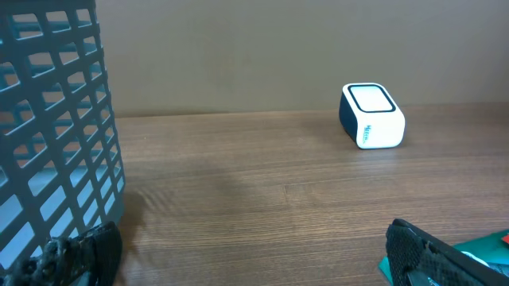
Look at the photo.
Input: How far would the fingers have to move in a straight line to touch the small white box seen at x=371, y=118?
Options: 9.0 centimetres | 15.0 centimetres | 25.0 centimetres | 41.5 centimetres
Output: 41.5 centimetres
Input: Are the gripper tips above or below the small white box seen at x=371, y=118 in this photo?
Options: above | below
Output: below
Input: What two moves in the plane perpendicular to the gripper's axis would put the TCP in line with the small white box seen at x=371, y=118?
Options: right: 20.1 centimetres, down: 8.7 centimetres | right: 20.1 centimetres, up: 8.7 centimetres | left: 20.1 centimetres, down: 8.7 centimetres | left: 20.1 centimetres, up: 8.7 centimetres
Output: right: 20.1 centimetres, down: 8.7 centimetres
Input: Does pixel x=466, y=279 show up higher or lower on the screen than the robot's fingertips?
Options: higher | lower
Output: lower
